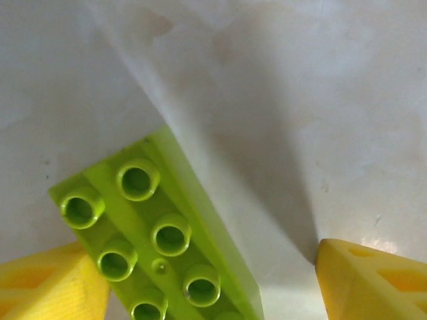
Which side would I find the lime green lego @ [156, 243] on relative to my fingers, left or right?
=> For the lime green lego @ [156, 243], it's left.
